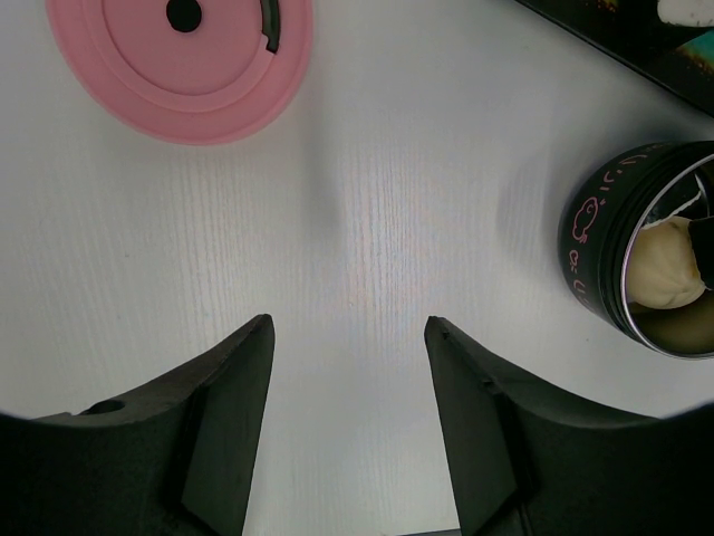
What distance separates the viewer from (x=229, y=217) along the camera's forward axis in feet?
0.829

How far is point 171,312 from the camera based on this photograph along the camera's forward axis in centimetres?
26.6

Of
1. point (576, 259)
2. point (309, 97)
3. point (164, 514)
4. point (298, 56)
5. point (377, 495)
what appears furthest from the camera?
point (377, 495)

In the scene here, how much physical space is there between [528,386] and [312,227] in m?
0.190

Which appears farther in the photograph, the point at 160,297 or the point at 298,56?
the point at 160,297

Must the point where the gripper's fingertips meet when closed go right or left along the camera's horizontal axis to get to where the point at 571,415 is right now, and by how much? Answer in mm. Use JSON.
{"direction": "right", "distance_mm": 36}

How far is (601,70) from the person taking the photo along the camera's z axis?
25.3cm

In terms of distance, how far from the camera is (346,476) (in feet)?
1.042

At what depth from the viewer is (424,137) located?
252mm

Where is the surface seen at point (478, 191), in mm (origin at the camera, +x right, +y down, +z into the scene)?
(73, -49, 266)

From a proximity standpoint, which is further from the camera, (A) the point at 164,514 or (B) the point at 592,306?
(B) the point at 592,306

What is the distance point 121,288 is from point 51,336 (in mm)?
54

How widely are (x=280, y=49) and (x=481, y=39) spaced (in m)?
0.111

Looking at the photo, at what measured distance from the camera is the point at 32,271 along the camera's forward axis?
248mm

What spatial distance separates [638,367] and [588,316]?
65mm

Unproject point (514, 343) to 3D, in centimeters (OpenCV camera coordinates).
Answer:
(10.8, 4.9, 30.1)

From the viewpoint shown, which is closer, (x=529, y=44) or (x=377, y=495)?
(x=529, y=44)

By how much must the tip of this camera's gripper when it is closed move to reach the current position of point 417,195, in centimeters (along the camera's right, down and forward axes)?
(3.7, -6.5, 11.3)

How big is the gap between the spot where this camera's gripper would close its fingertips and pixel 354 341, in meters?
0.139

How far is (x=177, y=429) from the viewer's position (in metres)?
0.070

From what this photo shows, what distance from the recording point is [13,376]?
266mm

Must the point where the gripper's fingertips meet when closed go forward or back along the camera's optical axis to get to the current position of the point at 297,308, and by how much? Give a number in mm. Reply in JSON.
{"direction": "forward", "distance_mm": 125}

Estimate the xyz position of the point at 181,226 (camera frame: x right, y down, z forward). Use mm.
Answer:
(-103, -27, 251)

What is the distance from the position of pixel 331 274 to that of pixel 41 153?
171 mm

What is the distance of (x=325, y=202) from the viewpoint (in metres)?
0.257

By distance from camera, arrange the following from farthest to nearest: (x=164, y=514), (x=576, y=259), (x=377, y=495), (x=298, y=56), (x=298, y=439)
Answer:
(x=377, y=495) > (x=298, y=439) > (x=576, y=259) > (x=298, y=56) > (x=164, y=514)

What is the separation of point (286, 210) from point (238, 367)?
16.3 centimetres
